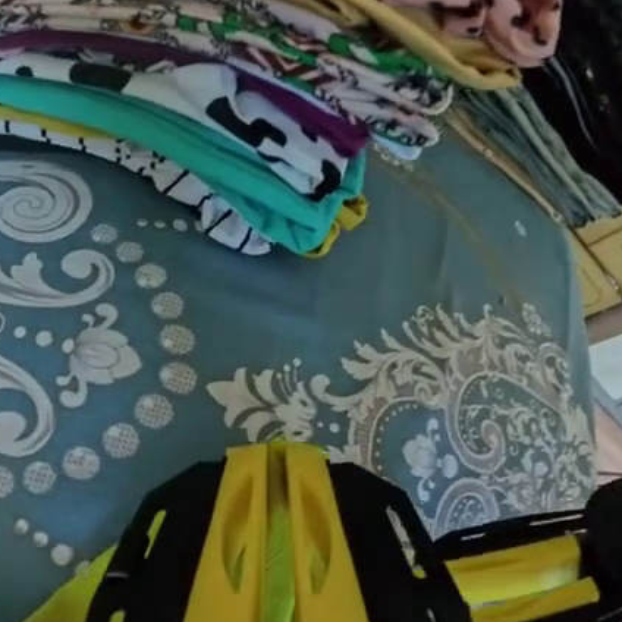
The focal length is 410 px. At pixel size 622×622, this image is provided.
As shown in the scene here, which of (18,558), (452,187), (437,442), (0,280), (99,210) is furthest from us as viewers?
(452,187)

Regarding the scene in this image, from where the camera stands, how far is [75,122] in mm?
220

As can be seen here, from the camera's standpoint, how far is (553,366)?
500 mm

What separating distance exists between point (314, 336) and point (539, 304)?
394 millimetres

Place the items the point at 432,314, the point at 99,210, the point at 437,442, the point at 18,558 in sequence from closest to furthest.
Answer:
1. the point at 18,558
2. the point at 99,210
3. the point at 437,442
4. the point at 432,314

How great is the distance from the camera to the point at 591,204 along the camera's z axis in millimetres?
663

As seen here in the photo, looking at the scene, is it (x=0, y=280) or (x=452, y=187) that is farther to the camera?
(x=452, y=187)

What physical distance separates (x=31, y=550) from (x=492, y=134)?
2.514 ft

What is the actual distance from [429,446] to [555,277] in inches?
17.75

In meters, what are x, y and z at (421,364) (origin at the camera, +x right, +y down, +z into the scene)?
(0.097, 0.043, 0.357)

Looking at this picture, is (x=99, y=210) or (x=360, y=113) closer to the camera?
(x=360, y=113)

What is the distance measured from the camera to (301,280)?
0.33 m

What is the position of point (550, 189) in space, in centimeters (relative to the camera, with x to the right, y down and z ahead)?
(40.9, -24.0, 67.2)

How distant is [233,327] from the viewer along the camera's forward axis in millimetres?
278

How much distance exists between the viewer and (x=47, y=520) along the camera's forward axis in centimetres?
16.7

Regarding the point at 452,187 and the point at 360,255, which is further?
the point at 452,187

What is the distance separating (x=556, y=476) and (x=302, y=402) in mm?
346

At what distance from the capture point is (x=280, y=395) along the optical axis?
27.2cm

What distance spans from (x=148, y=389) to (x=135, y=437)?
0.101 ft

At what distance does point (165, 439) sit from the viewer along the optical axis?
220 mm

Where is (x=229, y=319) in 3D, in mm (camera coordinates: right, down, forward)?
(-54, 4, 280)

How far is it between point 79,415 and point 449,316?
34.1cm

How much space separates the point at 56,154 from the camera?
0.28m
